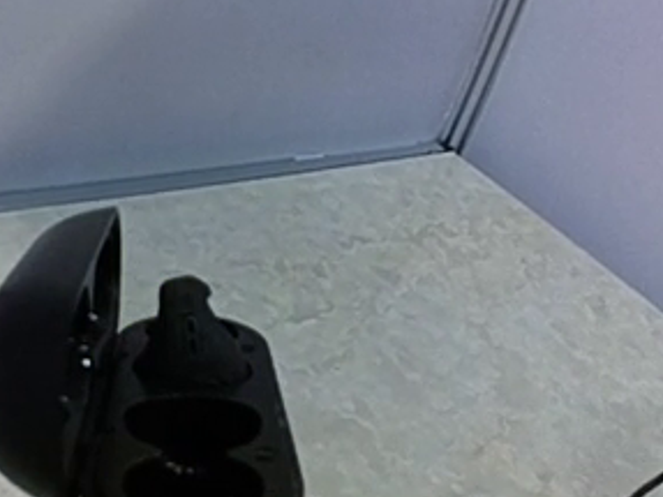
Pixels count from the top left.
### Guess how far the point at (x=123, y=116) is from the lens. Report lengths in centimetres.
approx. 67.9 centimetres

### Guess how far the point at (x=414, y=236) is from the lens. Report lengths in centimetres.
approx. 81.3 centimetres

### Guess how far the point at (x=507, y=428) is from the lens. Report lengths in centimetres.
approx. 61.5 centimetres

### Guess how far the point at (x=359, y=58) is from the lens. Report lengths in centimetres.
approx. 85.8 centimetres

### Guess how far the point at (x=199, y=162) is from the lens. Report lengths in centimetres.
approx. 78.7 centimetres

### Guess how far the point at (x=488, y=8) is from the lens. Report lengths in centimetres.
approx. 98.7 centimetres

